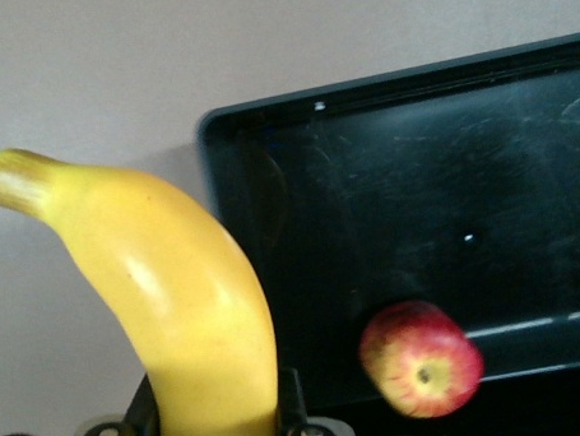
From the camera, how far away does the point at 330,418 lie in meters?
0.38

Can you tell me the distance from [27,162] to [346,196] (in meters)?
0.24

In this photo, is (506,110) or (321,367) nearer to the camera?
(506,110)

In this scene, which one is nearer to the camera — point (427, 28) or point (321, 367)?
point (427, 28)

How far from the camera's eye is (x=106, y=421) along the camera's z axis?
120 millimetres

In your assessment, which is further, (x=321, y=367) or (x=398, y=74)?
(x=321, y=367)

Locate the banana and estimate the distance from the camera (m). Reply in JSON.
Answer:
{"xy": [185, 310], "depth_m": 0.126}

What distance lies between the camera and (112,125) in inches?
13.53

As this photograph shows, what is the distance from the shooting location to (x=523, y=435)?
32.6cm

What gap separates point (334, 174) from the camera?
35.0 centimetres

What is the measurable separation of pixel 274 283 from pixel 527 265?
18.1cm

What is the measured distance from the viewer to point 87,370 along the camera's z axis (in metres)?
0.38

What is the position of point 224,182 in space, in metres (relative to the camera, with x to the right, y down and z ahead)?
(-0.041, -0.022, 0.307)

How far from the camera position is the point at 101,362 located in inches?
14.82

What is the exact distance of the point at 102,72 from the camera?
1.105ft

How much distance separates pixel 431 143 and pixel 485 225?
70 mm

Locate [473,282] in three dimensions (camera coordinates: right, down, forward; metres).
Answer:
(0.132, 0.047, 0.367)

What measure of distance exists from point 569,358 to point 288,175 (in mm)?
249
